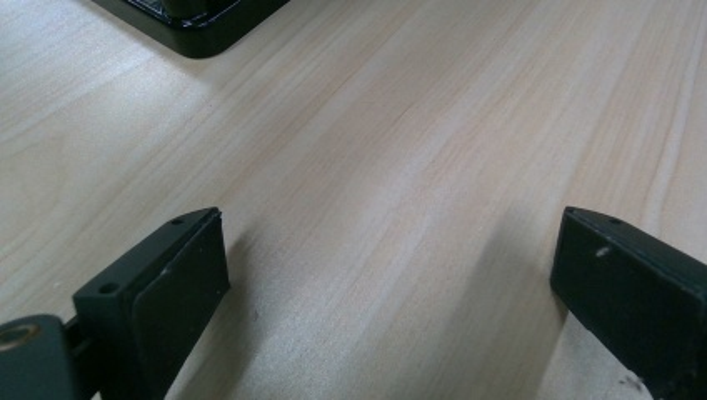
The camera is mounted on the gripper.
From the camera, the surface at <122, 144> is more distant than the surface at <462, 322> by 1 in.
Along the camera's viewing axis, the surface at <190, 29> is 5 in out.
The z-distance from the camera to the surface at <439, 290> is 4 in.
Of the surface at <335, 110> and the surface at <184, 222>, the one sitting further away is the surface at <335, 110>.
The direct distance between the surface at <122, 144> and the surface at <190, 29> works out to 2 in.
